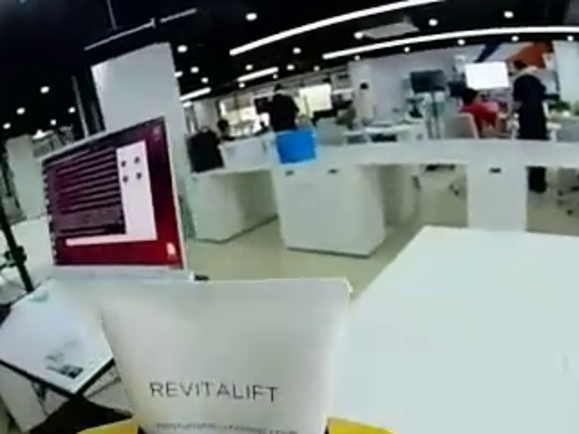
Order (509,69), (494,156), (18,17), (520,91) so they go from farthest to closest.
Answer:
(509,69), (520,91), (494,156), (18,17)

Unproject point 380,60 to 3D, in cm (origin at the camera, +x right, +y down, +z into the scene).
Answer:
(152.1, -252.1, 570.3)

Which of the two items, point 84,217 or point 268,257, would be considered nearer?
point 84,217

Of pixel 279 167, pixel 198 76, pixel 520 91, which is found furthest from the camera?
pixel 198 76

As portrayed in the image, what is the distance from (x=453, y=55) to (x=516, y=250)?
19.281 feet

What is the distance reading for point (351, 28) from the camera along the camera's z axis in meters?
5.545

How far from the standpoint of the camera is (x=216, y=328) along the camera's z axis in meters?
0.078

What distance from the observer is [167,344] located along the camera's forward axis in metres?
0.079

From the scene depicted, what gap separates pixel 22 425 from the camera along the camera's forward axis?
4.237 feet

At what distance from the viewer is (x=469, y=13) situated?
513.1 centimetres

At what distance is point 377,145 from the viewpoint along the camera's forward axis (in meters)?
3.536

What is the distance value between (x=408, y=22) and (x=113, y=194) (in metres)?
6.323

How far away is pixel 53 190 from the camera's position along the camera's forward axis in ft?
2.057

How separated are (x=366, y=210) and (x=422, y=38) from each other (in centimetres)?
431.7

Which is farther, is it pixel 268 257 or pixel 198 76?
pixel 198 76

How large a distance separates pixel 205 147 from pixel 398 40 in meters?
3.963

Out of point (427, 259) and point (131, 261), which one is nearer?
point (131, 261)

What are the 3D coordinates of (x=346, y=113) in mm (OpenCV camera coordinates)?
(914, -1626, 5808)

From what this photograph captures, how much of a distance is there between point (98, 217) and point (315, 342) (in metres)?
0.599

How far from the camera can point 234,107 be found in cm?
562.1

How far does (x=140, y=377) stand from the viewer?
8.0 centimetres

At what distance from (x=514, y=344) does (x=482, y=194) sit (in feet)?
6.115

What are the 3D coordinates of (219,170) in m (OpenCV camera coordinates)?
(-0.657, -0.447, 3.608)
